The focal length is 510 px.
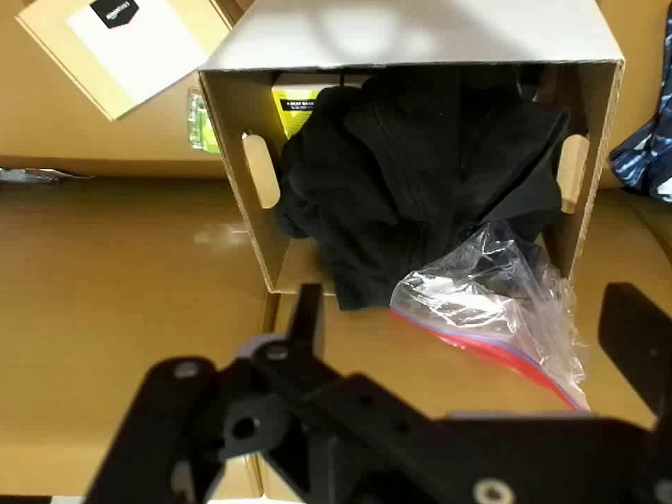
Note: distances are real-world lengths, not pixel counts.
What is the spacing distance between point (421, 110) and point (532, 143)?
0.404 ft

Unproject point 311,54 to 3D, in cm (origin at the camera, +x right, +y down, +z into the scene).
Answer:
(-2.2, -18.6, 48.7)

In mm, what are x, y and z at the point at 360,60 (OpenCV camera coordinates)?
(23, -173, 463)

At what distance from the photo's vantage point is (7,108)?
0.850 metres

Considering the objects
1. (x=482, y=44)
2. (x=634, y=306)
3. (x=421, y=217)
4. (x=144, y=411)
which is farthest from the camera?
(x=421, y=217)

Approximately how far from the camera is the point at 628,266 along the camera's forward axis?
2.433ft

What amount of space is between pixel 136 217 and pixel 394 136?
0.497 meters

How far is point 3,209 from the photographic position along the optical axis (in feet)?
2.908

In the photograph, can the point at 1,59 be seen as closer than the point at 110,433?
No

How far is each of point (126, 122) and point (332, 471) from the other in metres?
0.852

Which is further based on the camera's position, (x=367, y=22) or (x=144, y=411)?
(x=367, y=22)

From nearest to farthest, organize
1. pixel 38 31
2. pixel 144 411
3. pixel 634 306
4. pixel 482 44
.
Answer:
1. pixel 144 411
2. pixel 634 306
3. pixel 482 44
4. pixel 38 31

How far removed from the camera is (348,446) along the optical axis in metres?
0.089

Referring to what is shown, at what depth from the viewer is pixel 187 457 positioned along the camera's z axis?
0.286 feet

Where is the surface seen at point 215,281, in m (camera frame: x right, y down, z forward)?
(-0.173, 0.042, 0.758)

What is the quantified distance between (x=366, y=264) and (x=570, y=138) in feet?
0.884

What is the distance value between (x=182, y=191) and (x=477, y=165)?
21.29 inches

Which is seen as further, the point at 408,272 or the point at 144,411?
the point at 408,272

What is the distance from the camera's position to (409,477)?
0.242ft

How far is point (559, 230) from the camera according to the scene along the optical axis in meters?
0.627

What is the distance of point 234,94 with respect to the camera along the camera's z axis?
58.7cm

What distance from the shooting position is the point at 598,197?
86.8 centimetres

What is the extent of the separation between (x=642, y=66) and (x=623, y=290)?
735mm
